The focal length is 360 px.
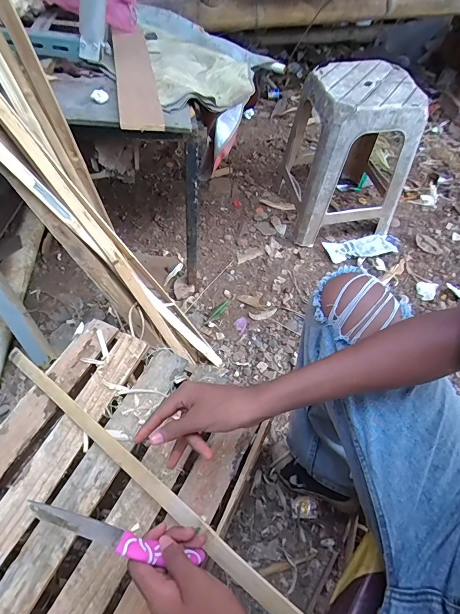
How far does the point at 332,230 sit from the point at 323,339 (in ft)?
2.930

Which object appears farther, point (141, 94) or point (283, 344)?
point (283, 344)

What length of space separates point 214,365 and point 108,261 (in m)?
0.408

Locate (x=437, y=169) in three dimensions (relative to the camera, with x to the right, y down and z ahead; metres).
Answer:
(0.866, -0.573, 1.487)

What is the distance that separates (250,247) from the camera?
1.245 m

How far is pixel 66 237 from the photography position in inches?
27.75

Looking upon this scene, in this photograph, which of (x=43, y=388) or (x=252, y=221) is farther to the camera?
(x=252, y=221)

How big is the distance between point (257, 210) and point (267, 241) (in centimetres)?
15.5

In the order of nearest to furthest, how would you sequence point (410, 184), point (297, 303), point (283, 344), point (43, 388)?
1. point (43, 388)
2. point (283, 344)
3. point (297, 303)
4. point (410, 184)

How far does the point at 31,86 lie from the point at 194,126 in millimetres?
302

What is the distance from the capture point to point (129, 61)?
0.828 m

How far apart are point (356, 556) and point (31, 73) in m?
0.947

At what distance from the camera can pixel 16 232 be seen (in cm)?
113.9

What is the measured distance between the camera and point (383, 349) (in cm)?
41.0

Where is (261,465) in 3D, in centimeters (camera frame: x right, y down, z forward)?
(7.4, 37.6, 84.2)

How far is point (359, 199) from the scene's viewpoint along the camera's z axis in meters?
1.405

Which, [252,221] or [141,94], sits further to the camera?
[252,221]

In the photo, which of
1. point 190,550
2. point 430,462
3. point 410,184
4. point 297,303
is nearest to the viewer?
point 190,550

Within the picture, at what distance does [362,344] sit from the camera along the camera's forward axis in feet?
1.373

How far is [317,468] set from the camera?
26.20 inches

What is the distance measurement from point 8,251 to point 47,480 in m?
0.815

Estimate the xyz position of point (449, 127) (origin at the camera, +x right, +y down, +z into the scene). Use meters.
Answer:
(1.011, -0.825, 1.640)

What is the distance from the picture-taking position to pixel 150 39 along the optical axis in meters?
0.945
